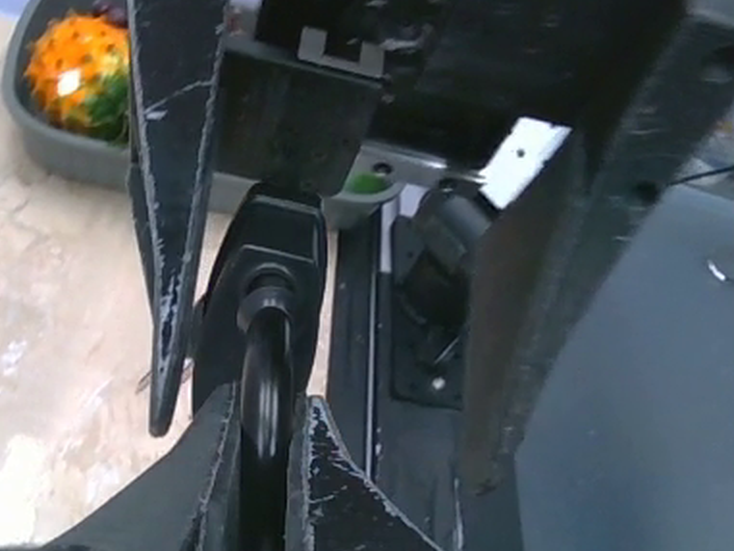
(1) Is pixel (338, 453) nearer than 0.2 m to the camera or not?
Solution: Yes.
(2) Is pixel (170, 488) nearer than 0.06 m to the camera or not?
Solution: No.
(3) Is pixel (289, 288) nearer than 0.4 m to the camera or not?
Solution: Yes.
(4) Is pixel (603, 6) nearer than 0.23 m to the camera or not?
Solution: Yes.
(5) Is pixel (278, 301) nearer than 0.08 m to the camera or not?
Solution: No.
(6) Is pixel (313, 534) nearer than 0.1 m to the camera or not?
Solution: Yes.
